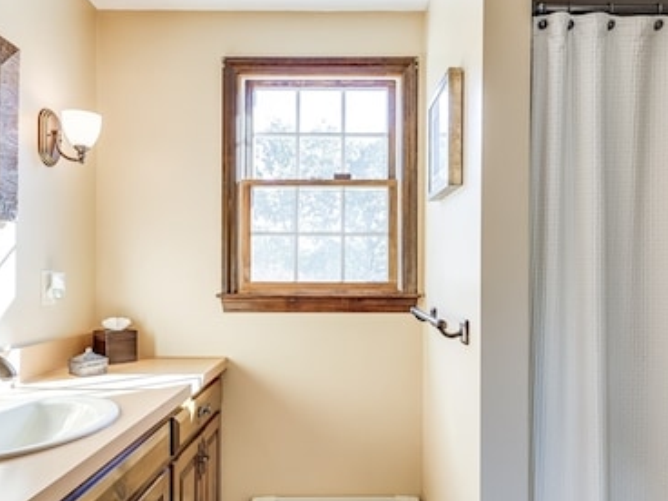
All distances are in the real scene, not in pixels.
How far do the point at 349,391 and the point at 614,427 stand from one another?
121cm

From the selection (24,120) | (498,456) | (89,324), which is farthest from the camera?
(89,324)

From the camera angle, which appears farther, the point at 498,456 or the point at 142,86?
the point at 142,86

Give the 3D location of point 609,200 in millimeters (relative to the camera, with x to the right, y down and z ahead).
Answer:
(732, -131, 1386)

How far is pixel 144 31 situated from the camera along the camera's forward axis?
2448mm

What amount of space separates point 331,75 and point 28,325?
1615mm

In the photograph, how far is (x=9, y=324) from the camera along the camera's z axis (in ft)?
5.84

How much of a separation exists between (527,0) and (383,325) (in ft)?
4.67

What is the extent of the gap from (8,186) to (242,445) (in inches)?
55.6

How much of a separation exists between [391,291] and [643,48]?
1340 mm

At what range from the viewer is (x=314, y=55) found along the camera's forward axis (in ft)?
7.93

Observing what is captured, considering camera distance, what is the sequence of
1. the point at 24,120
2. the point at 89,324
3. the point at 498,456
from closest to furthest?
the point at 498,456 < the point at 24,120 < the point at 89,324

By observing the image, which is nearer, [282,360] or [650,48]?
[650,48]

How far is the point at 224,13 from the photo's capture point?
2.45 meters

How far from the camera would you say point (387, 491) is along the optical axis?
2323mm

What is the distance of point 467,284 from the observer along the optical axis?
4.99ft

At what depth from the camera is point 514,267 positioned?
133 centimetres

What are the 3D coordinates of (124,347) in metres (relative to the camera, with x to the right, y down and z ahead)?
(-0.88, 0.41, 2.20)

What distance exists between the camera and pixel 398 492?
2322 mm

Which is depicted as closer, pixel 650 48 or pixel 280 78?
pixel 650 48

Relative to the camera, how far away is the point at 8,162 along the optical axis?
176 cm

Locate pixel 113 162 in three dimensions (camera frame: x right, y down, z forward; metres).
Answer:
(-1.00, -0.39, 2.42)

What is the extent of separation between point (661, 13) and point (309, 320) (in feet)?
5.45
